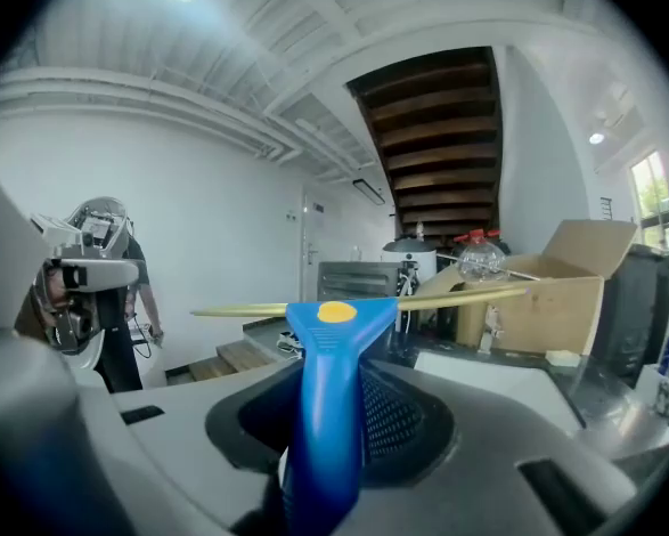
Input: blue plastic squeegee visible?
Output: Yes
